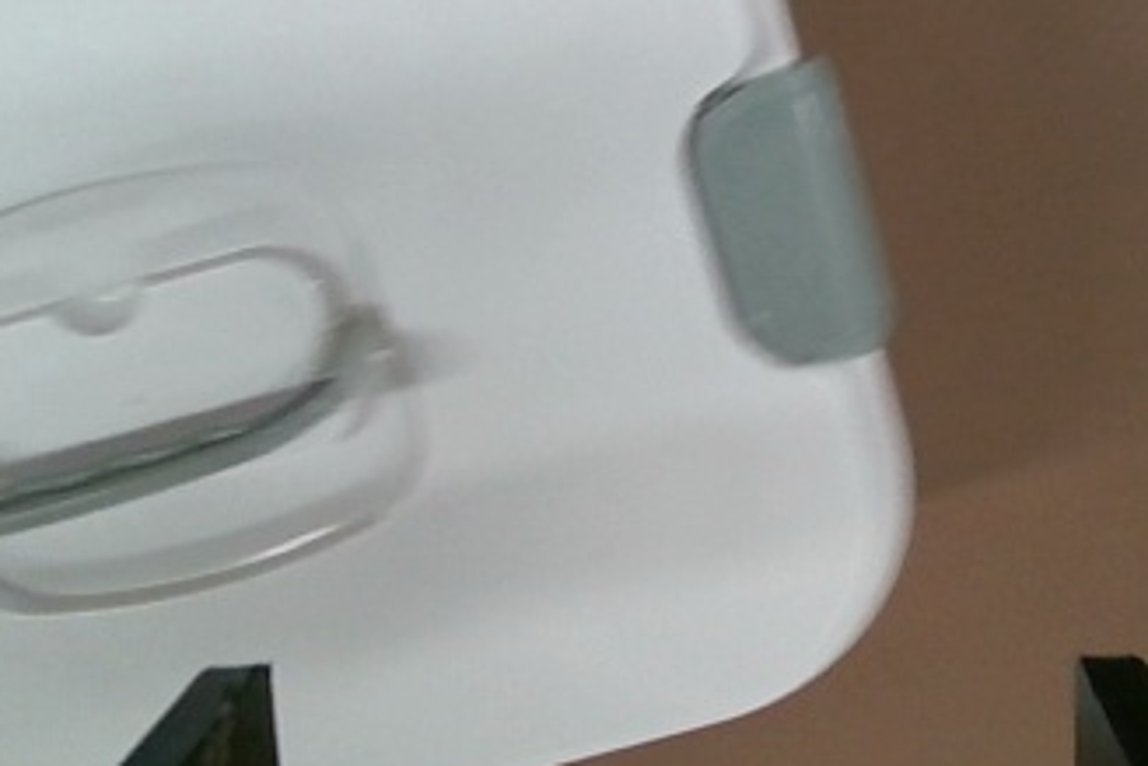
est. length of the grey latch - 64 mm
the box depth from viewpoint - 288 mm
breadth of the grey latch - 36 mm
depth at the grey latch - 292 mm
